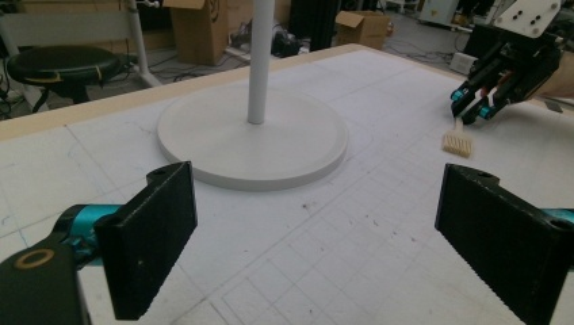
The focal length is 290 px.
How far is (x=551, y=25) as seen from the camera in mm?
342

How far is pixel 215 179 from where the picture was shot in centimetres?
25.1

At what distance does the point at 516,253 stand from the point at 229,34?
283.2 cm

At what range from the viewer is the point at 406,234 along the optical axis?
0.23 m

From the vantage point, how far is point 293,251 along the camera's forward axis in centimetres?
20.8

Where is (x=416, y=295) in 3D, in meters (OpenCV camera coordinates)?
(0.084, 0.087, 0.190)

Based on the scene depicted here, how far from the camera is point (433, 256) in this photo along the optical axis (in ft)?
0.71

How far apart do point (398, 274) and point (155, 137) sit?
258 millimetres

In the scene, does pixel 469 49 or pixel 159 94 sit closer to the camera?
pixel 159 94

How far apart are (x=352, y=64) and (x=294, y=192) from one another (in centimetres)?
40.8

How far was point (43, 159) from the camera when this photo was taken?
10.18 inches

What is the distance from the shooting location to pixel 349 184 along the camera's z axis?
27.5 cm

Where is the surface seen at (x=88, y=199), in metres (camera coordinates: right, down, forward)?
(-0.154, 0.029, 0.226)

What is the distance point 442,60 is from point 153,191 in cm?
364.2

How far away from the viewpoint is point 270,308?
0.17 m

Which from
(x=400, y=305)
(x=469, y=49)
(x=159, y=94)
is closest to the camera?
(x=400, y=305)

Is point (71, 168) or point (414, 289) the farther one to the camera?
point (71, 168)

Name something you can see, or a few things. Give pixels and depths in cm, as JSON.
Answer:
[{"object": "brush", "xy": [456, 144], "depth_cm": 35.3}]
